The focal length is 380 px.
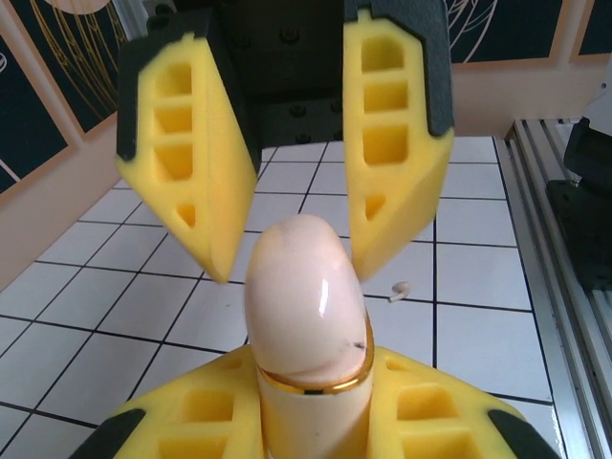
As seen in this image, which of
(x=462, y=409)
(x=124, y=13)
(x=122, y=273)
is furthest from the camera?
(x=124, y=13)

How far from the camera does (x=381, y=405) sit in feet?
0.21

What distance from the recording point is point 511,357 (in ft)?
1.19

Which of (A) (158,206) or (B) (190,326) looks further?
(B) (190,326)

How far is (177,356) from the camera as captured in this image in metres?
0.42

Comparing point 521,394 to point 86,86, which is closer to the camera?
point 521,394

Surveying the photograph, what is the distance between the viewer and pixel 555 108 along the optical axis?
2.229 ft

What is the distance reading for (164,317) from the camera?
0.47 m

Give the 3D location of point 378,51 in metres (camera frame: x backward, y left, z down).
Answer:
(-0.097, -0.019, -0.047)

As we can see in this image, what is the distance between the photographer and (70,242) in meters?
0.62

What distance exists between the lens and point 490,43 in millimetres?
638

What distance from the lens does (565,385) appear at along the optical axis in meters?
0.34

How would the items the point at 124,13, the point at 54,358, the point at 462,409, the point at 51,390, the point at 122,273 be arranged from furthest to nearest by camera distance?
the point at 124,13 → the point at 122,273 → the point at 54,358 → the point at 51,390 → the point at 462,409

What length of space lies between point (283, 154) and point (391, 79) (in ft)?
2.15

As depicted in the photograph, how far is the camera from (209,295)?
483mm

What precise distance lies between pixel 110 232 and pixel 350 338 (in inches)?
25.40

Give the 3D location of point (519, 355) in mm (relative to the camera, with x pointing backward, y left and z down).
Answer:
(-363, -209, 120)

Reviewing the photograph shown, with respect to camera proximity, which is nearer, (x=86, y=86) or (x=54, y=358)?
(x=54, y=358)

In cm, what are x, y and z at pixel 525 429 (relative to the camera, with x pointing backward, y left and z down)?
(-5.7, -3.4, 3.0)

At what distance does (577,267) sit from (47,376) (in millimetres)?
616

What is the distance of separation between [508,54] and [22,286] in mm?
861

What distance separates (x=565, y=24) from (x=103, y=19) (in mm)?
799

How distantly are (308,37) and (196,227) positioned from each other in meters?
0.07
